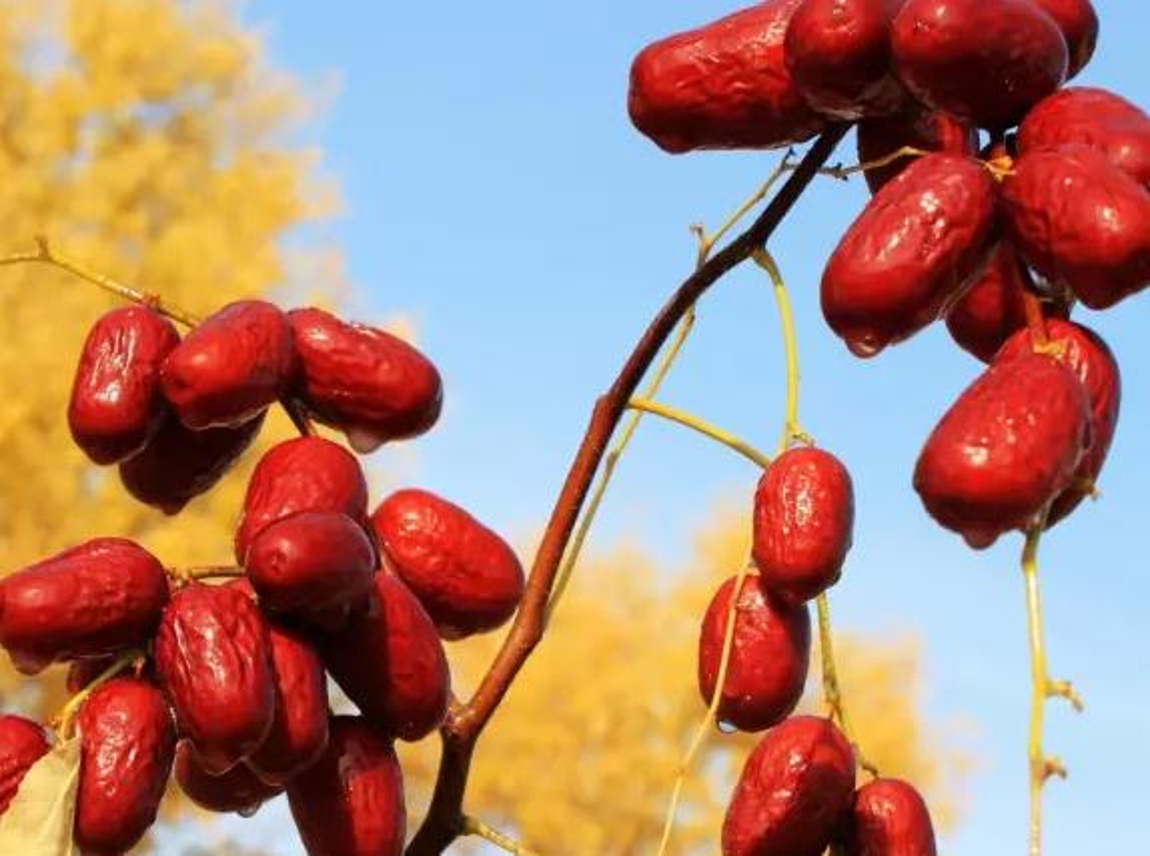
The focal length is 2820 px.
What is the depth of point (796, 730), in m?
0.531
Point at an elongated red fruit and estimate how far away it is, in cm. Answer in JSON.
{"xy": [910, 253], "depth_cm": 47.6}
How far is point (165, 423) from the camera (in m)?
0.574
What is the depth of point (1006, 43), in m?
0.504
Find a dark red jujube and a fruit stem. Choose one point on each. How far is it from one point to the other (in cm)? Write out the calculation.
Dark red jujube: at (754, 656), depth ≈ 53.0 cm
Fruit stem: at (702, 430), depth ≈ 57.3 cm
Difference in the image plane ≈ 4.3 cm
Depth difference = 57.3 − 53.0 = 4.3 cm
Straight-line distance = √(difference in the image plane² + depth difference²) = √(4.3² + 4.3²) = 6.1 cm
